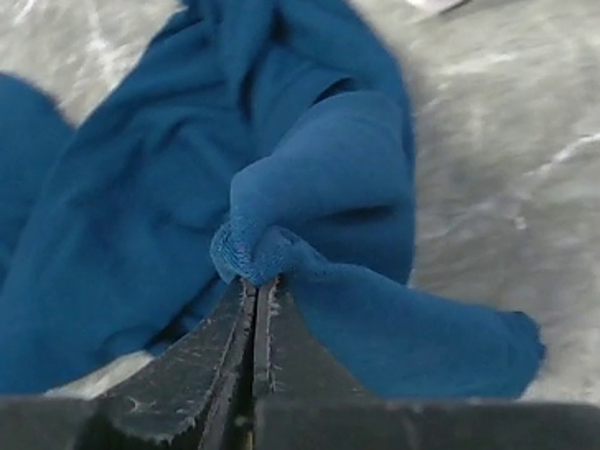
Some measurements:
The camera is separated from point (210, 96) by 40.5 centimeters.
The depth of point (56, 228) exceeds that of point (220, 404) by 32.9 centimeters.
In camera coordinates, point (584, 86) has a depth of 35.2 centimeters.
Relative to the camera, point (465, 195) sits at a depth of 36.3 centimeters.
